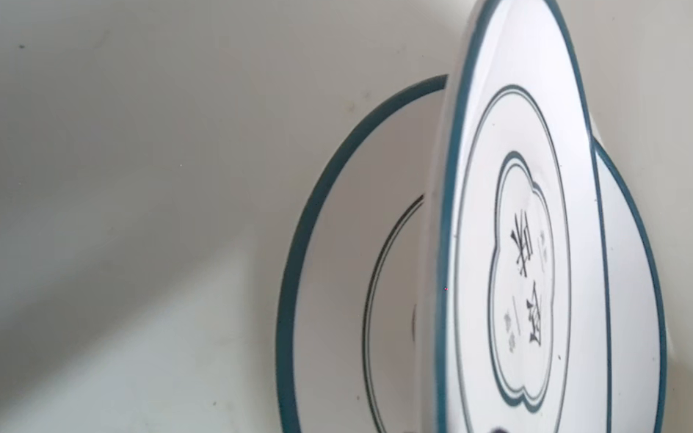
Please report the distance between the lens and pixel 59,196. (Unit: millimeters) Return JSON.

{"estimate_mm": 142}

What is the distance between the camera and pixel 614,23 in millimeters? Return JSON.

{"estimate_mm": 191}

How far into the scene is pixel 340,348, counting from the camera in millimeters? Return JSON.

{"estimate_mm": 166}

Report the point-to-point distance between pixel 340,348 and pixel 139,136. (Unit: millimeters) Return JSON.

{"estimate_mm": 83}

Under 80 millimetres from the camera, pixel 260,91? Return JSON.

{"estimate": false}

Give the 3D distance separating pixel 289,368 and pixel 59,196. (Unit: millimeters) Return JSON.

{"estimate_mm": 74}

